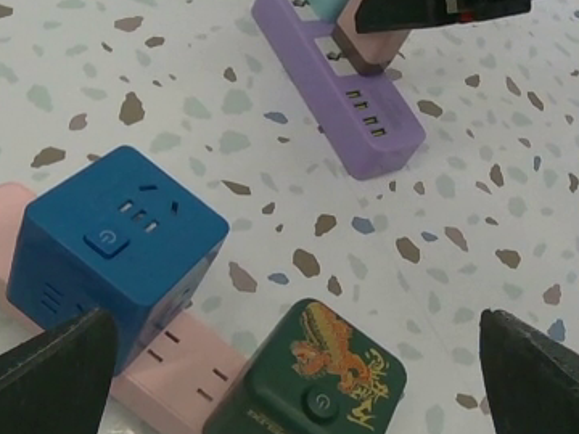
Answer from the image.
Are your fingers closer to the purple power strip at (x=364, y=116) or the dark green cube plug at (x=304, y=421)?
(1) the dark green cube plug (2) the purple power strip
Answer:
1
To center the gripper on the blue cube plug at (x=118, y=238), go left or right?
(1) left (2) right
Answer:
1
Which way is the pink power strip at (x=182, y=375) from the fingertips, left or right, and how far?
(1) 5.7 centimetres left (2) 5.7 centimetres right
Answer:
1
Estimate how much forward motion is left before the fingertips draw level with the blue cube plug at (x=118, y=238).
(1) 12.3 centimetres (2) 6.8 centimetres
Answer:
2
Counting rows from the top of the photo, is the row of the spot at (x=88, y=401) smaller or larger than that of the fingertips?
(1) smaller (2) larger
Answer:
2
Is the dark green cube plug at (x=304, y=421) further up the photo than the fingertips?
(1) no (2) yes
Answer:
1
